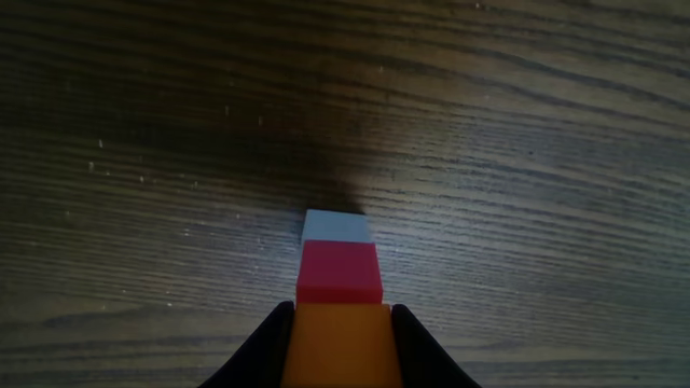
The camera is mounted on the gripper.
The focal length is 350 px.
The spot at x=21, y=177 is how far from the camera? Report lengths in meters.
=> 0.144 m or so.
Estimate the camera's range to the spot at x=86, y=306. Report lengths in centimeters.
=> It's 16.8 cm away.
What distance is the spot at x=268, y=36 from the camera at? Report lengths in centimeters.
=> Its depth is about 12.5 cm.
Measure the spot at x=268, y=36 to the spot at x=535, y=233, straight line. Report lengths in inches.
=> I'd say 5.4 in.
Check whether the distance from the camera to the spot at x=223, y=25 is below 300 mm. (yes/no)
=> Yes
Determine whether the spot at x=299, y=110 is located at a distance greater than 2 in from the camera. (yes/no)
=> Yes
